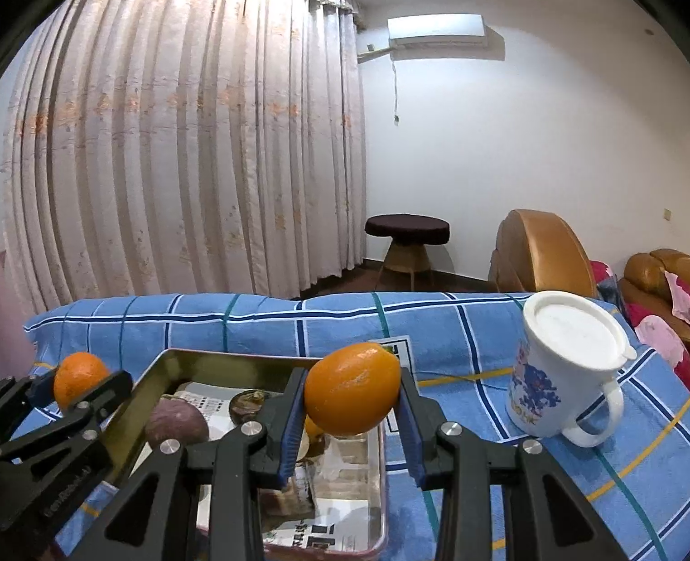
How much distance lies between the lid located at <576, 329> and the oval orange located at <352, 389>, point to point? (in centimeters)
18.1
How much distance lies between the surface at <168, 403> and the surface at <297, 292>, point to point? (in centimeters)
170.1
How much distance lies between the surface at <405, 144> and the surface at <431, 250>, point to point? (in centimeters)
94.1
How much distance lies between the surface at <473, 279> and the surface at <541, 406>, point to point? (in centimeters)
230.9
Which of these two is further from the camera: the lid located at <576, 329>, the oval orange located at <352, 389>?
lid
